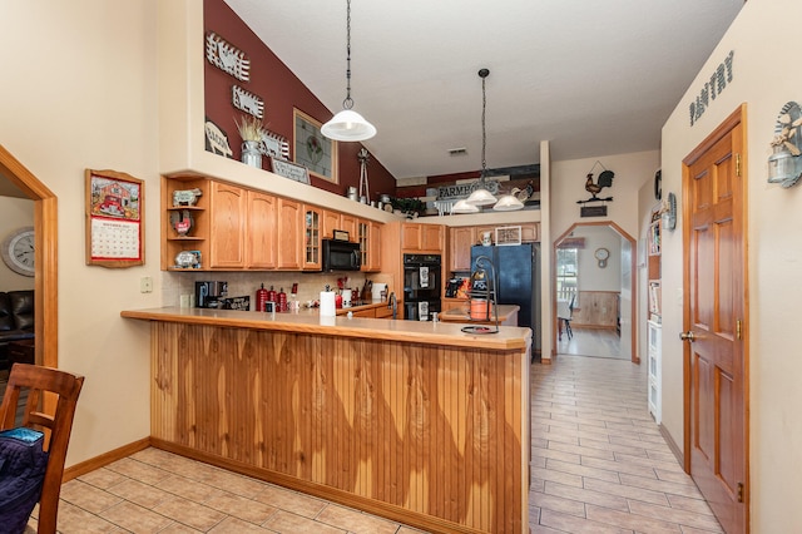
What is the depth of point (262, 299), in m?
4.023
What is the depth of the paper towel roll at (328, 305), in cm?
260.5
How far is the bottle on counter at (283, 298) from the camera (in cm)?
425.4
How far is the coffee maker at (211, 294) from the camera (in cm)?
332.2
